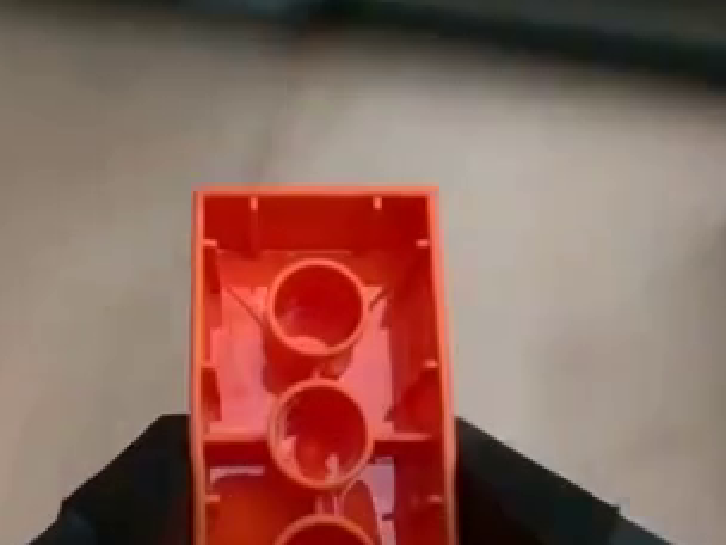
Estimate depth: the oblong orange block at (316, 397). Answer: 9.6 centimetres
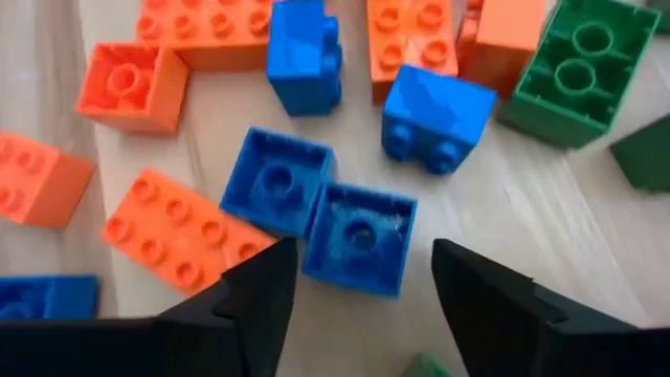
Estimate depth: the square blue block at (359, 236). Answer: 11.6 centimetres
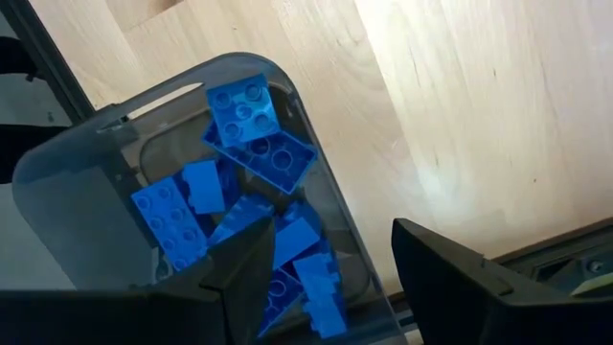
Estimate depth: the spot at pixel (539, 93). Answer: 19.5 centimetres
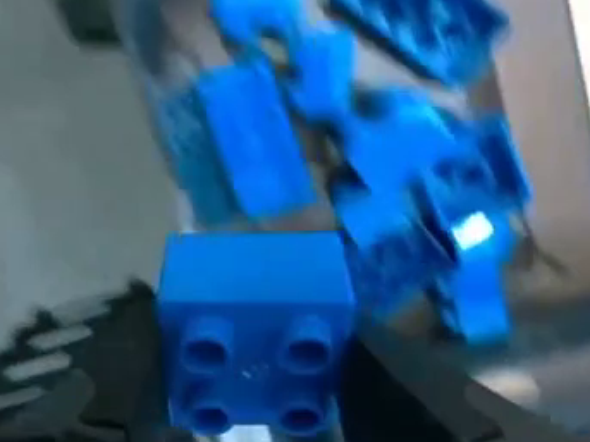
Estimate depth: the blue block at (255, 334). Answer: 8.9 centimetres
